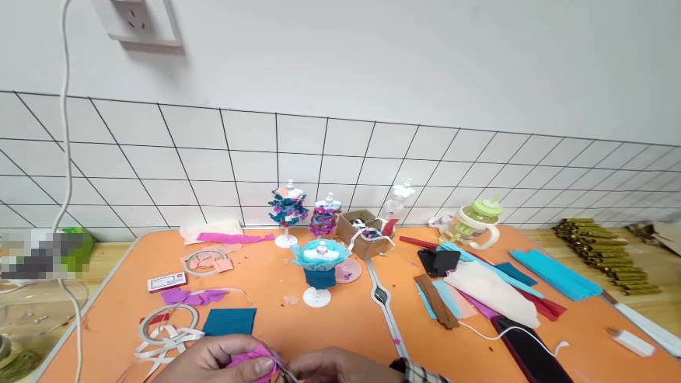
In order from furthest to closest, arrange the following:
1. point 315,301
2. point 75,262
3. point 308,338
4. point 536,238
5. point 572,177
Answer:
point 536,238 > point 572,177 > point 75,262 > point 315,301 > point 308,338

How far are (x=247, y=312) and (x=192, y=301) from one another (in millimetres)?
117

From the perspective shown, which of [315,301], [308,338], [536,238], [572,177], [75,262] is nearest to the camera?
[308,338]

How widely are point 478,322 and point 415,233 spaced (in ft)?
1.142

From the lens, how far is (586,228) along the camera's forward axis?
0.881m

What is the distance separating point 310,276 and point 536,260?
28.46 inches

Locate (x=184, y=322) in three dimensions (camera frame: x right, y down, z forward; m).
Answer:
(-0.302, 0.333, 0.406)

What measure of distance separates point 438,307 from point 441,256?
163mm

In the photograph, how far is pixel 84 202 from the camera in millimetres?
569

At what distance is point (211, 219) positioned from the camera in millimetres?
640

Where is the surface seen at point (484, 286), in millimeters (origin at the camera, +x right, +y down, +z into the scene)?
(355, 311, 558)

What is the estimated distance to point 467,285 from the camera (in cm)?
56.0

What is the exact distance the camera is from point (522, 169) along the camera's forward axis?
0.720m

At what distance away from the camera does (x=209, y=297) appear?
0.463 m

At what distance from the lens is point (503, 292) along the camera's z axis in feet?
1.785

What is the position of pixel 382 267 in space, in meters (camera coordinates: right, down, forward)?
(0.112, 0.274, 0.620)

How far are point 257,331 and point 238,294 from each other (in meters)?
0.113

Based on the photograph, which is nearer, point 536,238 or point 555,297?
point 555,297

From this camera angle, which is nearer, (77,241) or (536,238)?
(77,241)

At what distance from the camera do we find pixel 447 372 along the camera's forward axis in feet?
1.254

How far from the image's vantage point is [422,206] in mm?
761

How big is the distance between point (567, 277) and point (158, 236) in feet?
3.728
